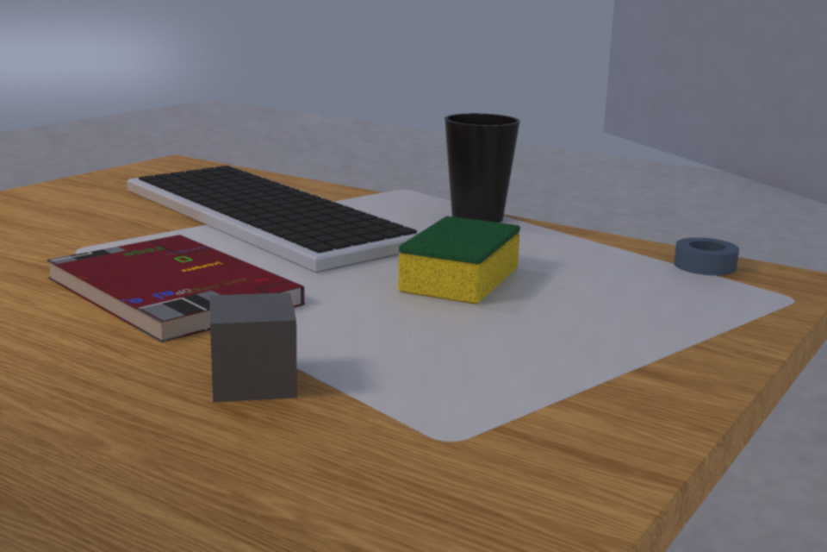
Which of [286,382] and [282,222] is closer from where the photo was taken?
[286,382]

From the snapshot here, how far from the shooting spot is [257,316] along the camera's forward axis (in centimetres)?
62.9

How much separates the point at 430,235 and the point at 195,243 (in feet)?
0.681

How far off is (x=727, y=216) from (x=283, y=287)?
3863 millimetres

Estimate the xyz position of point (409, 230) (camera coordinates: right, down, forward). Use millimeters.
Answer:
(-4, -42, 949)

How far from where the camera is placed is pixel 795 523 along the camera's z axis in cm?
204.2

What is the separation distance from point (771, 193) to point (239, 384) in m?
4.543

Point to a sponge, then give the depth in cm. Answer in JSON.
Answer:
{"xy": [458, 259], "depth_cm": 80.5}

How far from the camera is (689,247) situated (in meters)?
0.914

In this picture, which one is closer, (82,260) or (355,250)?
(82,260)

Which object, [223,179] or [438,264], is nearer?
[438,264]

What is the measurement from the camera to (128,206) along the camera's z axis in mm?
1072

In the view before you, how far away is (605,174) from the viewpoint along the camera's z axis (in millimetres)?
5087

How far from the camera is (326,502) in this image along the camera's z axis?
1.715 feet

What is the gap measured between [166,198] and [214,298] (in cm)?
43.6

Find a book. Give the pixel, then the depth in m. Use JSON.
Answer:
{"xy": [164, 283], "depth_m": 0.791}

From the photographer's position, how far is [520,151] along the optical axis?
5.595 meters

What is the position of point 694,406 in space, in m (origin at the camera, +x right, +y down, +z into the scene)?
(0.175, 0.081, 0.643)

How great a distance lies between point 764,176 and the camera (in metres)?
4.972
